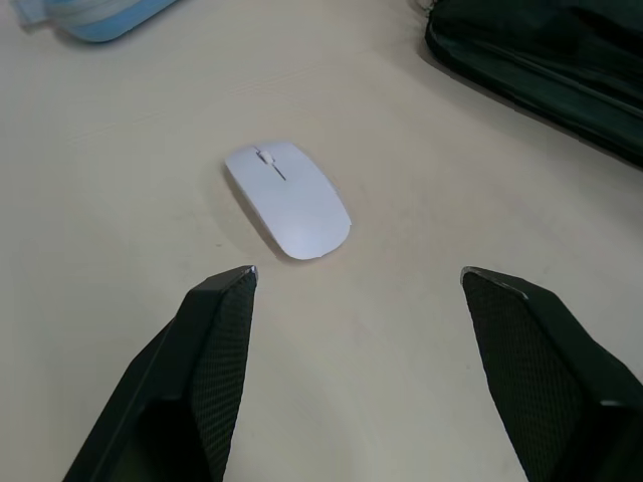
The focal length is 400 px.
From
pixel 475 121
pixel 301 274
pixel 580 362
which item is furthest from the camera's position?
pixel 475 121

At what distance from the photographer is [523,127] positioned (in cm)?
33.6

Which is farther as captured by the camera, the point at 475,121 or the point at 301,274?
the point at 475,121

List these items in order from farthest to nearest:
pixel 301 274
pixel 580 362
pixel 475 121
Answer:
pixel 475 121, pixel 301 274, pixel 580 362

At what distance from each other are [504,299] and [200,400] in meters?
0.060

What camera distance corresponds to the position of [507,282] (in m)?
0.081

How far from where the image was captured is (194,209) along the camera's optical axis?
10.37 inches

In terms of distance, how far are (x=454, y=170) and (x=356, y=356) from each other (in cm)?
17.2

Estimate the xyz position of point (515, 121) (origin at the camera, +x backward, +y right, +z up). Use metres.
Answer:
(-0.341, 0.168, 0.100)

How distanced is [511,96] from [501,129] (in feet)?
0.200

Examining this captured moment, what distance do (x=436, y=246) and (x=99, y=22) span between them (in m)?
0.335

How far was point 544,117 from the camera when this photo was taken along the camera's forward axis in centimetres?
36.1

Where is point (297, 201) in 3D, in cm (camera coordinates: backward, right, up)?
(-26.7, -1.6, 2.4)

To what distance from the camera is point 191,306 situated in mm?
73

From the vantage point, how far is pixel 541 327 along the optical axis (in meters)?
0.067

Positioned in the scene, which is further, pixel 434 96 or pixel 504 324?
pixel 434 96

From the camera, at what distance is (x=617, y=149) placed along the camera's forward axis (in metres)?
0.335

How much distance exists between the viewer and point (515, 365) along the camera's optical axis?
2.89 inches

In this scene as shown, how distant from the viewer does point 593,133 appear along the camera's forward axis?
342 millimetres

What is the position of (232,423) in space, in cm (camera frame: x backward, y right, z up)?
(-7.3, -1.6, -3.5)

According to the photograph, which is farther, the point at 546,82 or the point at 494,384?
the point at 546,82

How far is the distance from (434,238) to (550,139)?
159mm
